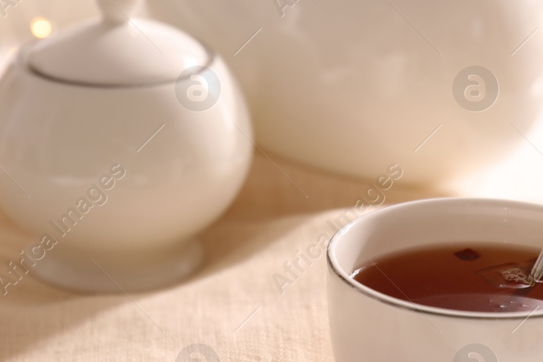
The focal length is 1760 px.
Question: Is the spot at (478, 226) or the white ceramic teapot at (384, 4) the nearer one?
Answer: The spot at (478, 226)

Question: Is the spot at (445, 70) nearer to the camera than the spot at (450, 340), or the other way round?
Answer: The spot at (450, 340)

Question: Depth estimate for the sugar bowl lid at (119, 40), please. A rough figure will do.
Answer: 65 centimetres

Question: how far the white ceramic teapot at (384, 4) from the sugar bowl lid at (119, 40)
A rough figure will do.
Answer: 10 centimetres

